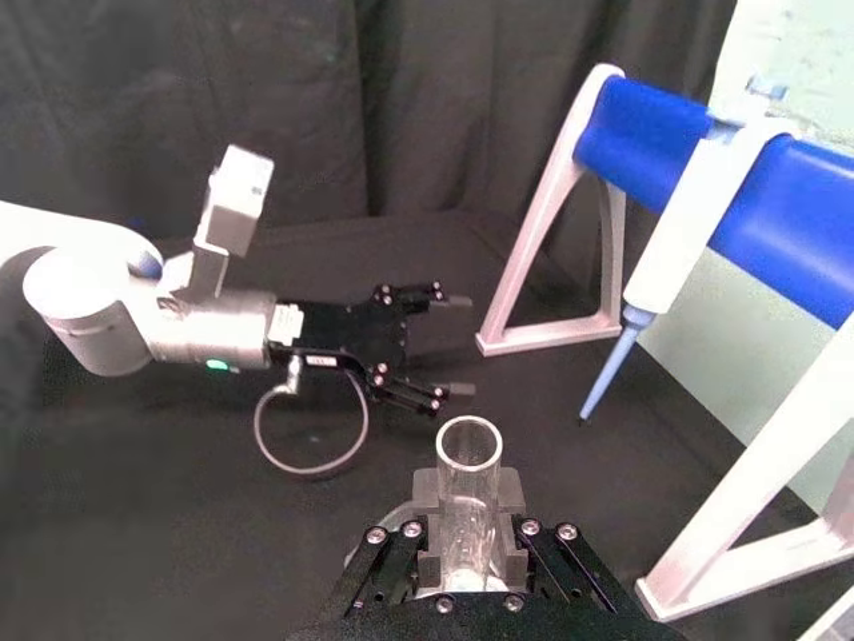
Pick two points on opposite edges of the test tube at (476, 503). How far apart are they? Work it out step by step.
True size ≈ 1.6 cm
Opposite edges: (439, 503), (497, 503)
Size in the image = 497 - 439 = 58 px
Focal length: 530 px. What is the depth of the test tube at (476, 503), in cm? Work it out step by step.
Distance = focal length · true size / size in the image = 530 · 1.6 / 58 = 14.6 cm
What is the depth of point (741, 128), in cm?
27.4
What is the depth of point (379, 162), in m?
0.770
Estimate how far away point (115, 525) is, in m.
0.372
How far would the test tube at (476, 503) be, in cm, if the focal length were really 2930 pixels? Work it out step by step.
Distance = focal length · true size / size in the image = 2930 · 1.6 / 58 = 80.8 cm
